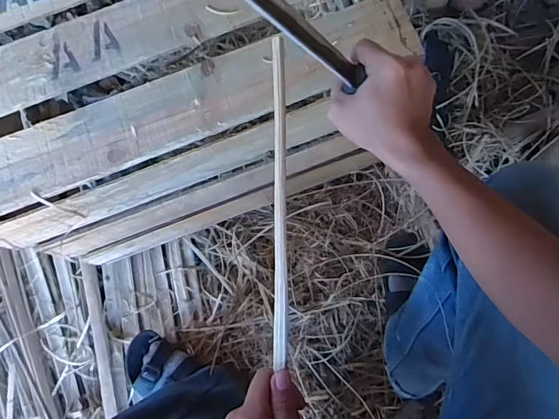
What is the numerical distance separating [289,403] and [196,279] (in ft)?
1.72

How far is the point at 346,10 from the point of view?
1.734ft

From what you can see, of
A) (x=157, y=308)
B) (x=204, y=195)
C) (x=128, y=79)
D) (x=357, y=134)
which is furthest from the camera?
(x=128, y=79)

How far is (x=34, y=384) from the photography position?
0.79 metres

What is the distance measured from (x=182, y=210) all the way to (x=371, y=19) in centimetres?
38.8

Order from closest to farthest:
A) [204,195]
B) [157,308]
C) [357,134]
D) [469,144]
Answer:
[357,134] → [204,195] → [469,144] → [157,308]

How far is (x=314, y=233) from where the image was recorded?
0.84 m

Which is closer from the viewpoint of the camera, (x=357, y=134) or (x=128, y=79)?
(x=357, y=134)

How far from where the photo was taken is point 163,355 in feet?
2.52

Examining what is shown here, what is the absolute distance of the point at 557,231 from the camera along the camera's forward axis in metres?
0.42

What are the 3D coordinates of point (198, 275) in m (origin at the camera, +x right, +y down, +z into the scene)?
(-0.157, 0.127, 0.852)

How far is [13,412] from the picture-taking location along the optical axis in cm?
79.5

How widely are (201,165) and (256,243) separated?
334 millimetres

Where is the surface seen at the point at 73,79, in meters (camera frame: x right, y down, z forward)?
(-0.254, -0.161, 0.545)

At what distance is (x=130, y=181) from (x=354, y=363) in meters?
0.51

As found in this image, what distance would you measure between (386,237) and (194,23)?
478 mm

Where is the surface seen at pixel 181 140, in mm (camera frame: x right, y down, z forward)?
(-115, -82, 517)

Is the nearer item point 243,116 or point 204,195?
point 243,116

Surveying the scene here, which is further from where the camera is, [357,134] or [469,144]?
[469,144]

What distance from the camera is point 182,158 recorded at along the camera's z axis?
1.756 ft

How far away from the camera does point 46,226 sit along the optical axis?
57.6cm

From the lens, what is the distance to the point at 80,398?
31.41 inches

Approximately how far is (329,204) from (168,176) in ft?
1.20
